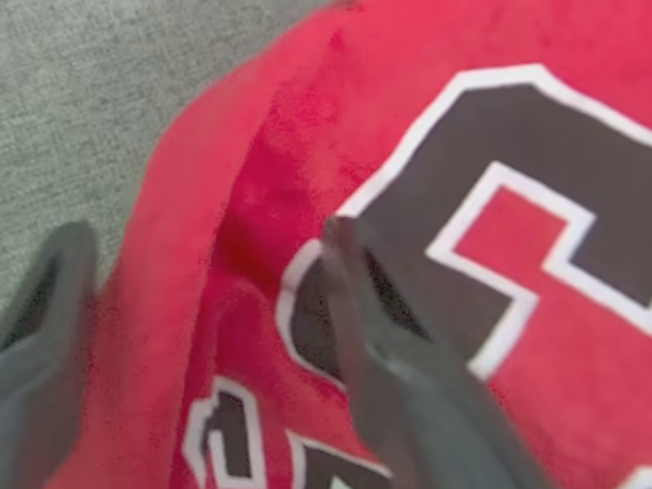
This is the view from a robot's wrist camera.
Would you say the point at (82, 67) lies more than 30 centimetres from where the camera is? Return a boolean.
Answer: False
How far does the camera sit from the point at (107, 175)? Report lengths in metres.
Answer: 0.156 metres.
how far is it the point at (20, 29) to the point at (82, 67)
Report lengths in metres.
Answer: 0.018 metres.
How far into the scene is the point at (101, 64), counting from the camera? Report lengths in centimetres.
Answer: 15.8 centimetres.
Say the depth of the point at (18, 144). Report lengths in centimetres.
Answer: 15.4 centimetres.
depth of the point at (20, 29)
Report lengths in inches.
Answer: 6.2 inches.
